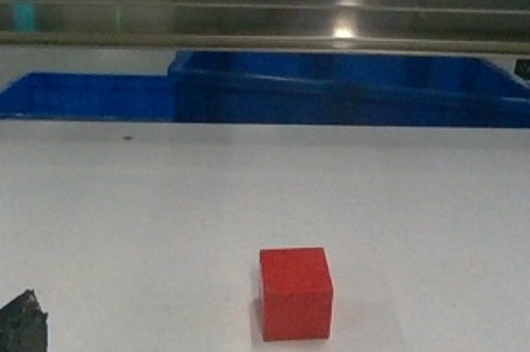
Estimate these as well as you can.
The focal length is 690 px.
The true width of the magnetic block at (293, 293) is 1.4 in.
